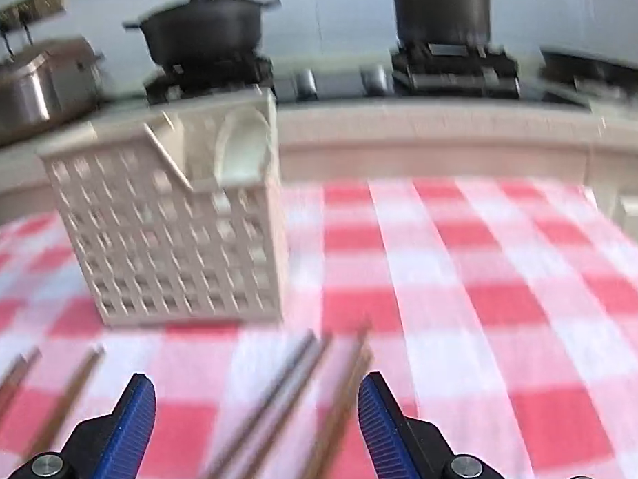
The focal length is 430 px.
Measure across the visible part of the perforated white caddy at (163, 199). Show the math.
Real size ~ 16.0 cm
Edge pixels: (156, 107), (174, 322)
Size in pixels = sqrt((174 - 156)**2 + (322 - 107)**2) = 216 px
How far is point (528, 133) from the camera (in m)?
0.439
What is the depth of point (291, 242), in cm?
40.7
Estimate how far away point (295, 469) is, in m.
0.197
